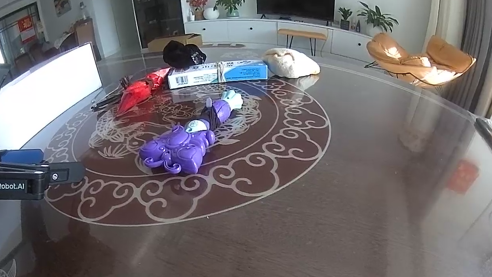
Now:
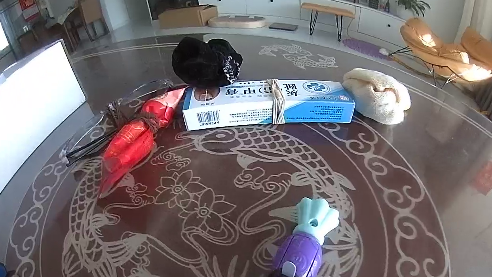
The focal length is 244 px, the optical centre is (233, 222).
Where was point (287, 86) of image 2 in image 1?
[228, 63]
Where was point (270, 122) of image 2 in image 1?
[217, 81]
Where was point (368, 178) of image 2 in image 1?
[271, 96]
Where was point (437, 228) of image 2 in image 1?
[320, 112]
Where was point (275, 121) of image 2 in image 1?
[220, 80]
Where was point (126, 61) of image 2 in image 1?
[129, 66]
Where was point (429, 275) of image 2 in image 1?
[310, 126]
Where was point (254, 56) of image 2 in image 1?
[217, 57]
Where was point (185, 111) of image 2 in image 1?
[169, 76]
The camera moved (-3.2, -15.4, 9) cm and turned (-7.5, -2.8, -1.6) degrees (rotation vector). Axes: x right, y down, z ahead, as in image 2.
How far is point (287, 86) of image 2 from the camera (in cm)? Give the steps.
Match in image 1: (228, 63)
Lens distortion: too large to triangulate
Estimated depth ~ 17.9 cm
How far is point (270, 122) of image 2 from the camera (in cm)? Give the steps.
Match in image 1: (217, 81)
Lens distortion: too large to triangulate
Estimated depth ~ 18.4 cm
